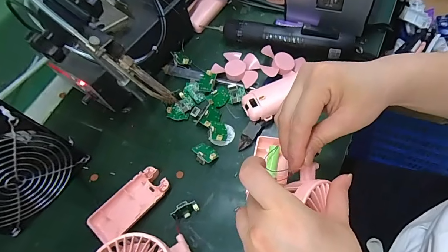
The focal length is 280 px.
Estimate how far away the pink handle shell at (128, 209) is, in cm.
33.9
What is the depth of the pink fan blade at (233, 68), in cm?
41.9
